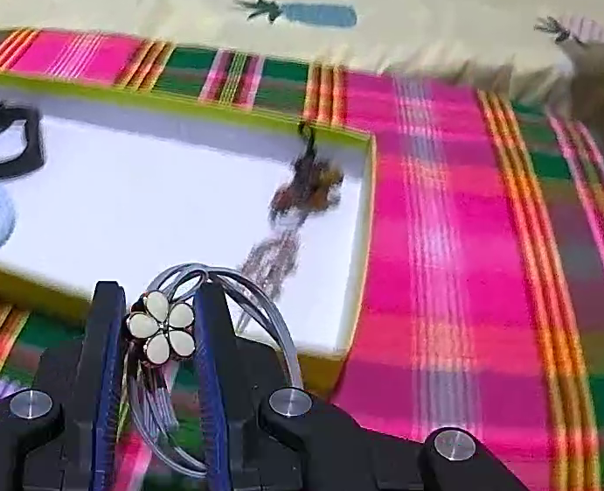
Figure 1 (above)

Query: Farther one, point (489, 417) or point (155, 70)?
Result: point (155, 70)
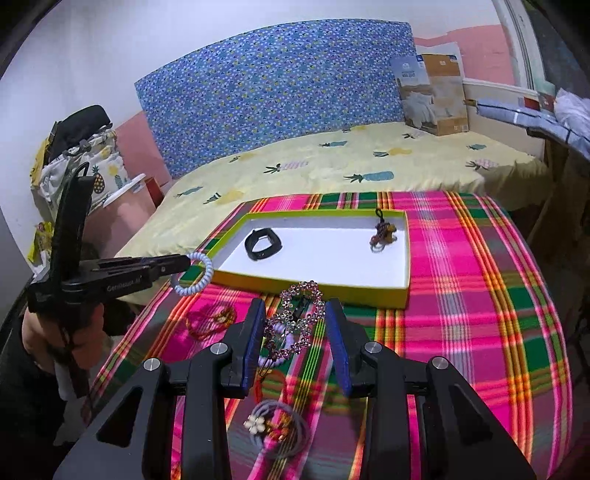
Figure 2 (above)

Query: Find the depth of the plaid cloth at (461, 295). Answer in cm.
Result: 19.9
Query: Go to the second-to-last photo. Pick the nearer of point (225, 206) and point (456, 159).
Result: point (225, 206)
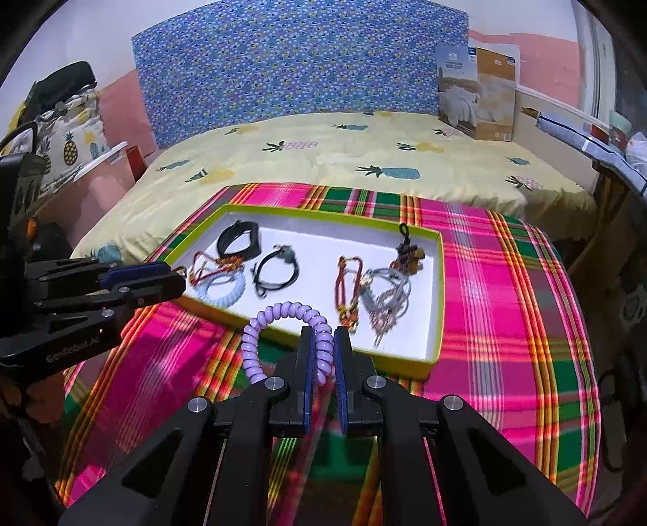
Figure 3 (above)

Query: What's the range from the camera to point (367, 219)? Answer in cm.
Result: 26.3
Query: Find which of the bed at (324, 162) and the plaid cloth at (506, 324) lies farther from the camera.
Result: bed
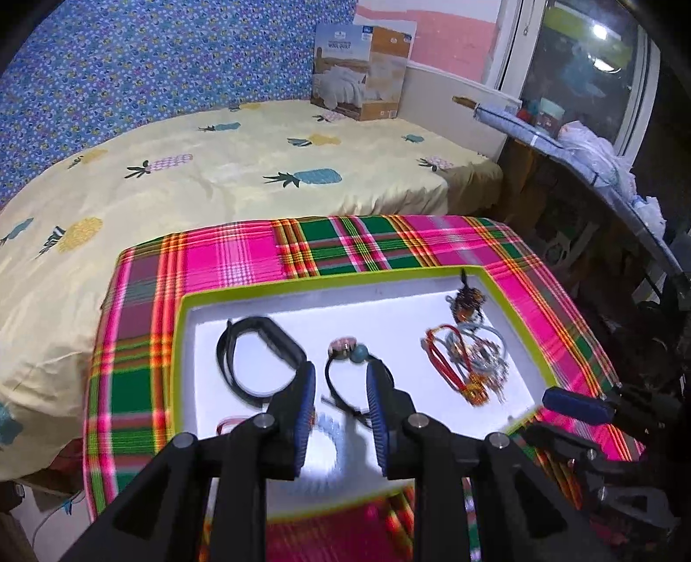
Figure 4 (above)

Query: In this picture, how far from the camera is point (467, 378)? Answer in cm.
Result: 19.4
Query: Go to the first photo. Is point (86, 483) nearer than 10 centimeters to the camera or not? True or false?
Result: true
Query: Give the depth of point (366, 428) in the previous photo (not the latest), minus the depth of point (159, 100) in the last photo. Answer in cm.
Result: -66.6
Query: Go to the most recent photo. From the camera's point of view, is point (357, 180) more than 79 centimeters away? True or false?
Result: false
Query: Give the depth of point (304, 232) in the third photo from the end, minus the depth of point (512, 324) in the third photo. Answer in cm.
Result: 18.4
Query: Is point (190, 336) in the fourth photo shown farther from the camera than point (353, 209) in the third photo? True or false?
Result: false
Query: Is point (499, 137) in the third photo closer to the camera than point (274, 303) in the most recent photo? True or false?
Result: false
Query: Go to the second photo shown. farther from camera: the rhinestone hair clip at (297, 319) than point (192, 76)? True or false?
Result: false
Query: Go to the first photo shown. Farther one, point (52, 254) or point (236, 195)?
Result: point (236, 195)
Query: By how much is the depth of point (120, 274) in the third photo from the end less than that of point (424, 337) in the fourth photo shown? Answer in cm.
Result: 8.3
